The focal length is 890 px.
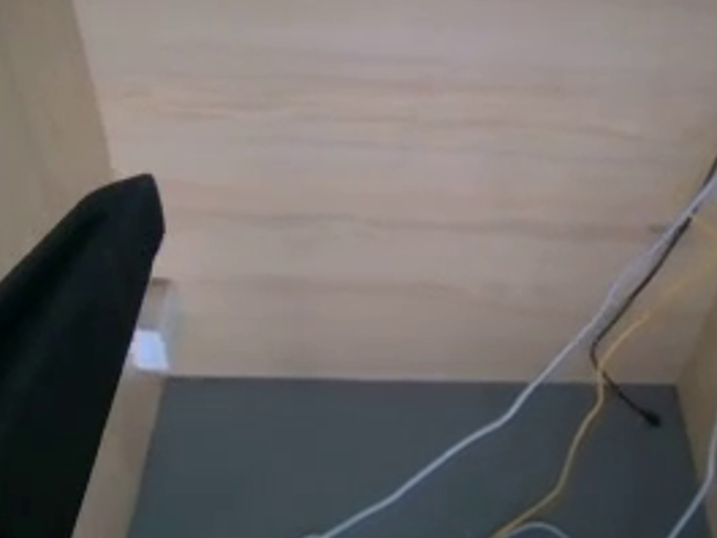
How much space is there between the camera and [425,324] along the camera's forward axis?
3.820 feet

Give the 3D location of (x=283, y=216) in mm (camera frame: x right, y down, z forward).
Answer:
(-86, -56, 1020)

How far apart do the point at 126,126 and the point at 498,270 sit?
45.9 cm

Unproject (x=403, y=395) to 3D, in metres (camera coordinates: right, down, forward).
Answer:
(0.059, 0.177, 1.229)

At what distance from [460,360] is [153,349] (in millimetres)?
403

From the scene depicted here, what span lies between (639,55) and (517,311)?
1.315ft

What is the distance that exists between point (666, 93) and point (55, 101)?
58.0 cm

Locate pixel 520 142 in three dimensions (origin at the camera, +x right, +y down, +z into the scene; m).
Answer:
(0.169, -0.130, 0.934)

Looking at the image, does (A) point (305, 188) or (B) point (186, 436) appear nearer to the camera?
(A) point (305, 188)

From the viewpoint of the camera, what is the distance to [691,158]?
939mm

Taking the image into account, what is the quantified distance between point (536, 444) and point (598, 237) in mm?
311

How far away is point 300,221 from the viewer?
3.369ft

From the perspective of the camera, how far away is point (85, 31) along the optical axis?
0.842 m

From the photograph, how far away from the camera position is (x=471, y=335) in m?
1.182

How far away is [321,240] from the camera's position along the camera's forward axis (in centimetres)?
105.0

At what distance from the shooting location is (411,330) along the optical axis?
117.5 centimetres

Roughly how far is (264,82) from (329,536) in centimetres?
56.8

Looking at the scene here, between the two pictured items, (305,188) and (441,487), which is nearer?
(305,188)

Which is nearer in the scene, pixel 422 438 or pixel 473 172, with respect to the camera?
pixel 473 172

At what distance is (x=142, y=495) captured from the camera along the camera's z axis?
1.155 meters

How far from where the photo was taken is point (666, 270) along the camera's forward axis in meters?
1.071

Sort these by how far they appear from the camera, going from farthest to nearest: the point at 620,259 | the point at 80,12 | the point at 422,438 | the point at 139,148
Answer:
1. the point at 422,438
2. the point at 620,259
3. the point at 139,148
4. the point at 80,12

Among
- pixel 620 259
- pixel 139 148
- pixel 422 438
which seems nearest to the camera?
pixel 139 148
